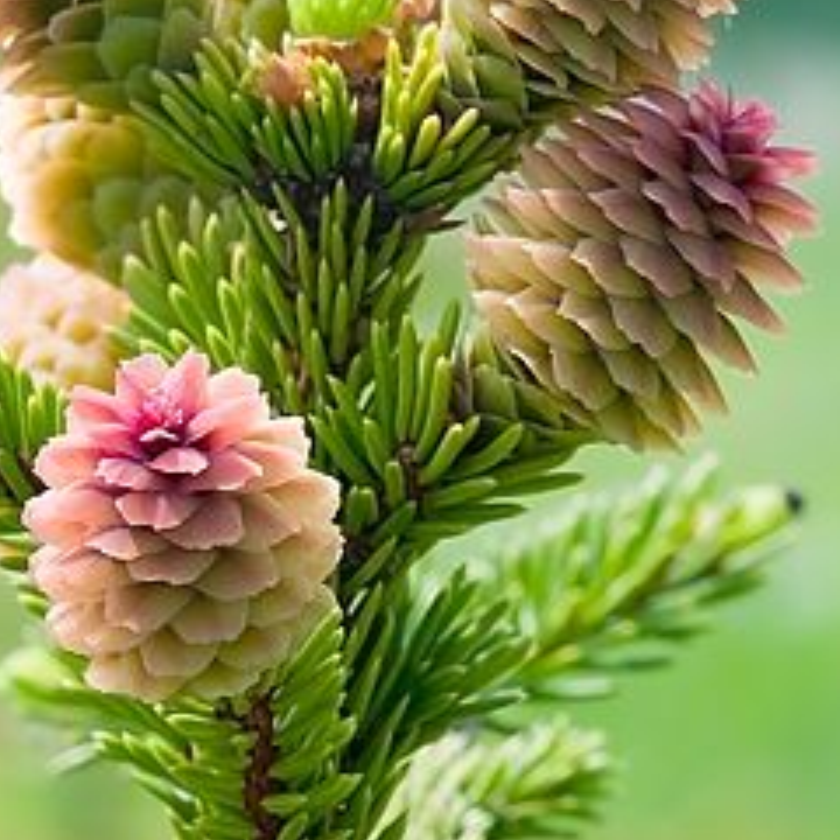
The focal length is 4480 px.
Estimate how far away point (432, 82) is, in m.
0.461
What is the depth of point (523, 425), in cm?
45.9
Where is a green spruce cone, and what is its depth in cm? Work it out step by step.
Pixel: (642, 257)
Edges: (551, 397), (740, 103)
Size in pixels = sqrt((740 - 551)^2 + (397 - 103)^2) = 350 px
Actual size: about 3.5 cm
Depth = focal length * actual size / size in pixels = 4480 * 3.5 / 350 = 44.8 cm
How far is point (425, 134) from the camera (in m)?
0.460
